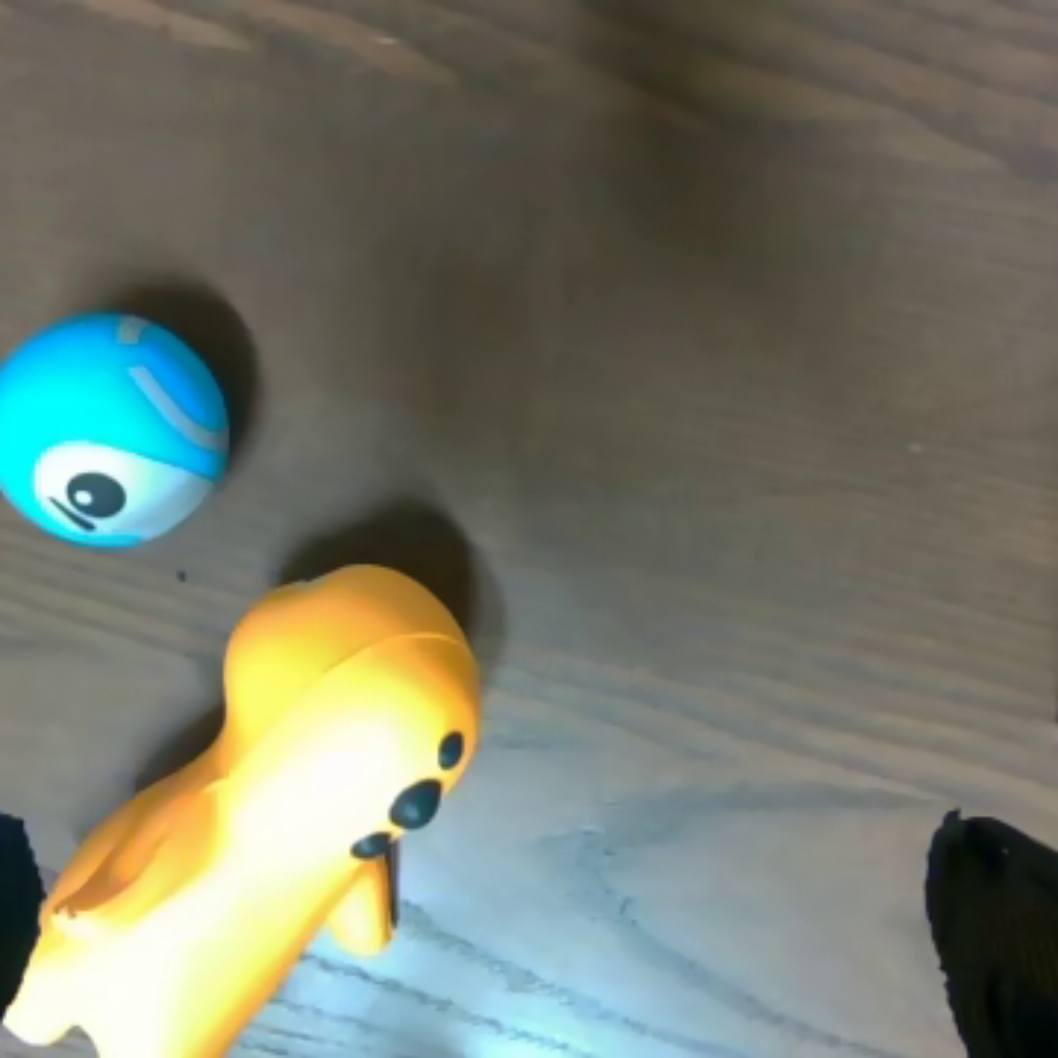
- In this gripper camera view, is the blue ball toy located at <107, 412> too wide to fit between fingers that open to 0.1 meters?
= no
- The camera is staying still. Which way should the blue ball toy located at <107, 412> move so it's centred from side to side in the photo?
= right
- Must the yellow duck-like toy located at <233, 865> go left or right to be in the horizontal centre of the picture?
= right
- In the photo, compared with the blue ball toy located at <107, 412>, is the yellow duck-like toy located at <233, 865> down or up?
= down
